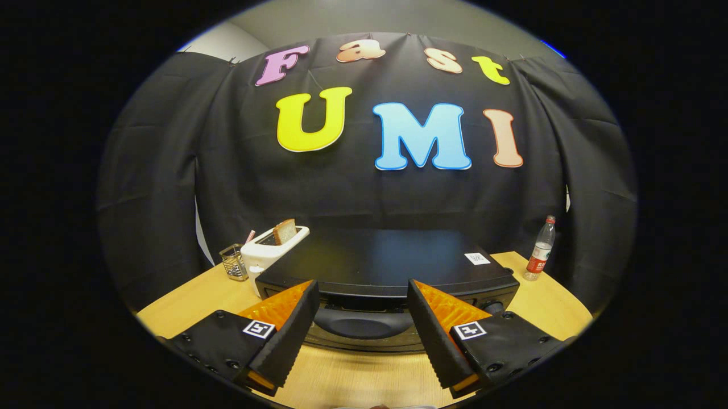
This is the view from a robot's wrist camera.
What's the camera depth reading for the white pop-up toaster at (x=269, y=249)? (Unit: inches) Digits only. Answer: 13.8
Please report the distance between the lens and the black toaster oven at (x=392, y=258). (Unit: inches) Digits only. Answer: 10.3
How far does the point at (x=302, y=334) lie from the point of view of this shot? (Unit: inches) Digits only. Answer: 3.4
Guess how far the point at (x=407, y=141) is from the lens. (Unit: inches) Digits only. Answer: 24.5
